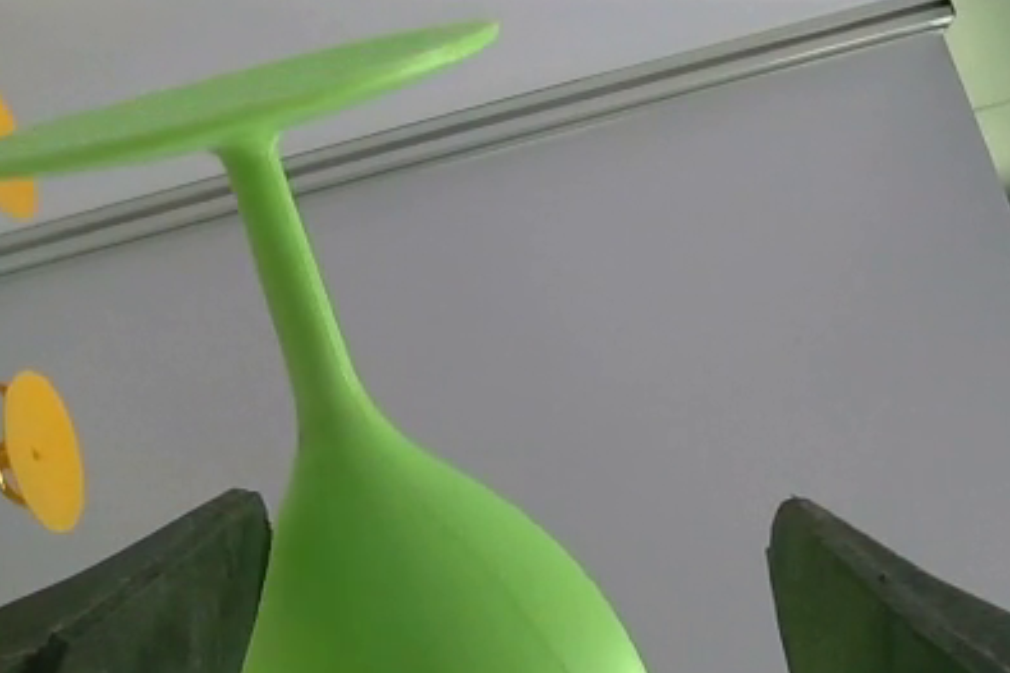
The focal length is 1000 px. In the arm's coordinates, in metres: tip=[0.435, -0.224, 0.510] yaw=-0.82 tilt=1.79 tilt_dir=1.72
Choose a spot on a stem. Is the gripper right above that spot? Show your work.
Stem: pixel (328, 390)
Where the gripper would land: (405, 541)
Offset right in the image ≈ -0.026 m
Offset up in the image ≈ 0.003 m
Image right, in the arm's axes = (cos(yaw), sin(yaw)) = (cos(-0.82), sin(-0.82)) = (0.682, -0.731)
Image up, in the arm's axes = (-sin(yaw), cos(yaw)) = (0.731, 0.682)
Move = offset right × image right + offset up × image up = -0.026 × (0.682, -0.731) + 0.003 × (0.731, 0.682) = (-0.016, 0.021) m
New position = tip + move = (0.435, -0.224) + (-0.016, 0.021) = (0.419, -0.203) m
Distance to move = √((-0.016)² + 0.021²) = 0.026 m
Lined up (within 0.02 m)? 0.026 ≥ 0.02, so no
